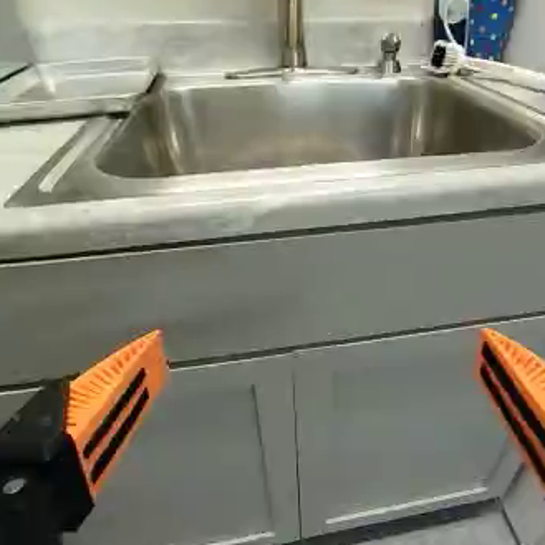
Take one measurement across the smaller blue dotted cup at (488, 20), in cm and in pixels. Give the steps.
Real span ≈ 8.0 cm
Edges: (470, 17), (512, 24)
Apparent span = sqrt((512 - 470)^2 + (24 - 17)^2) = 43 px
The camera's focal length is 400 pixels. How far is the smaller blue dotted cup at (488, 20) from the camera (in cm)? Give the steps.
Distance from the camera = focal length * real span / apparent span = 400 * 8.0 / 43 = 74.4 cm
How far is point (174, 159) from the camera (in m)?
0.728
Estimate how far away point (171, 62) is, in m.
0.799
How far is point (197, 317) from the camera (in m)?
0.417
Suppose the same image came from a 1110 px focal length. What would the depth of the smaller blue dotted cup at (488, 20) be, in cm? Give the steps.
Distance from the camera = focal length * real span / apparent span = 1110 * 8.0 / 43 = 206.5 cm
